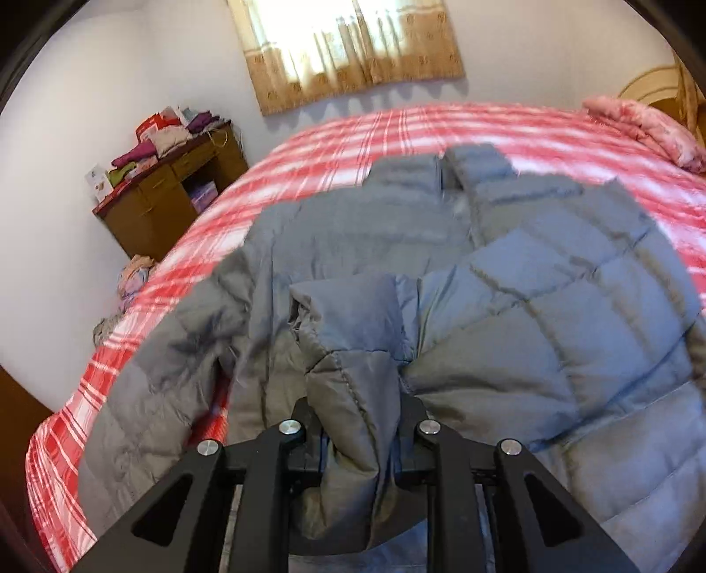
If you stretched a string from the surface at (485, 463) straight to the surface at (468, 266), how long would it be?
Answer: A string stretched from the surface at (485, 463) to the surface at (468, 266) would measure 141 mm.
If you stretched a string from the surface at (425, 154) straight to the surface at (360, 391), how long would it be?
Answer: A string stretched from the surface at (425, 154) to the surface at (360, 391) would measure 316 mm.
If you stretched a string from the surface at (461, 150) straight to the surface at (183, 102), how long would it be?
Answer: A string stretched from the surface at (461, 150) to the surface at (183, 102) would measure 2461 mm.
